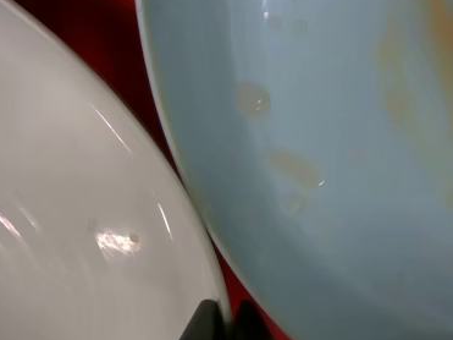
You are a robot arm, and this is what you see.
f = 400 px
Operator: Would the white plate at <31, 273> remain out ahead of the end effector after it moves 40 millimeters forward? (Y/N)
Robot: N
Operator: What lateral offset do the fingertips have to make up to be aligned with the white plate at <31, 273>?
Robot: The side-to-side move that centers the gripper on the white plate at <31, 273> is 57 millimeters to the left.
